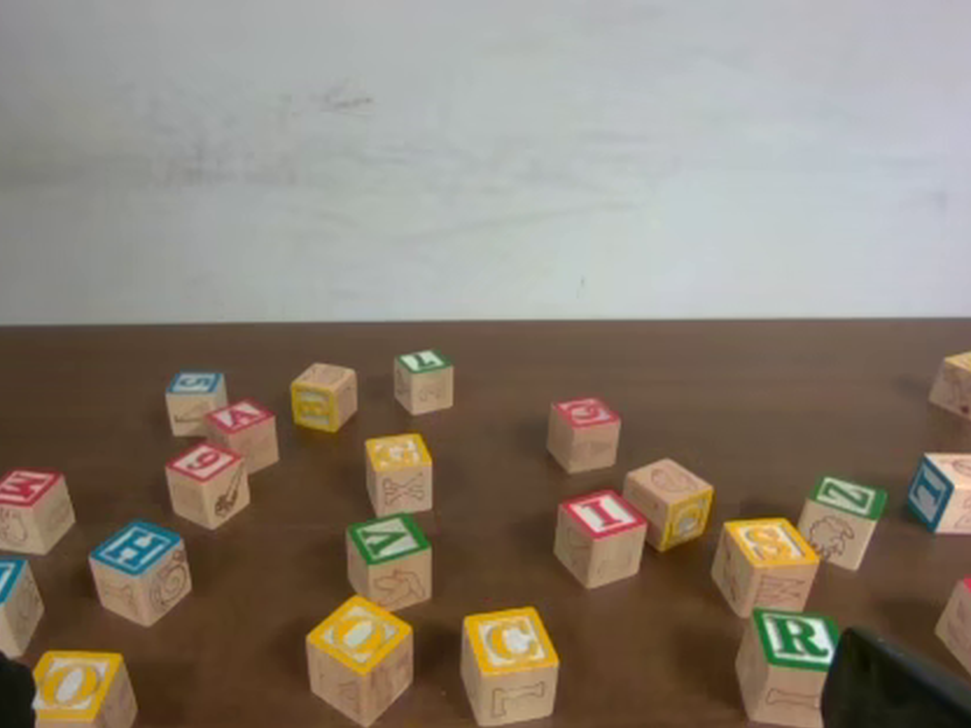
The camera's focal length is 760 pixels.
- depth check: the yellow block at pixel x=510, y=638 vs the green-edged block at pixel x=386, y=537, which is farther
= green-edged block
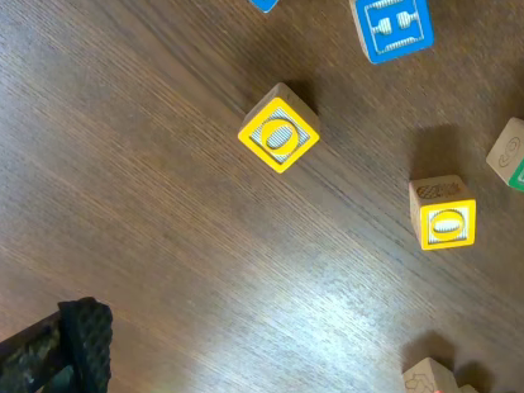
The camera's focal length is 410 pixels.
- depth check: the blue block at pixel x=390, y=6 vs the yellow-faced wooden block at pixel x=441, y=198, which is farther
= yellow-faced wooden block
